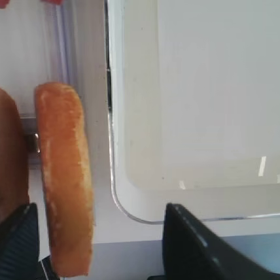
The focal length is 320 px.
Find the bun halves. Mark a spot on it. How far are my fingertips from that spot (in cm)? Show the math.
Where the fingertips would meet: at (102, 216), depth ~ 12.1 cm
Bun halves: at (63, 176), depth ~ 11.6 cm
Ahead = object depth - fingertip depth = 11.6 - 12.1 = -0.5 cm
Right of the fingertips ~ -1.4 cm
Down from the fingertips ~ -1.5 cm
Total distance = sqrt(ahead**2 + right**2 + down**2) = sqrt((-0.5)**2 + (-1.4)**2 + (-1.5)**2) = 2.1 cm
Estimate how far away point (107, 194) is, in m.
0.228
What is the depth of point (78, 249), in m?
0.123
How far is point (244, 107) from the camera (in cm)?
20.5
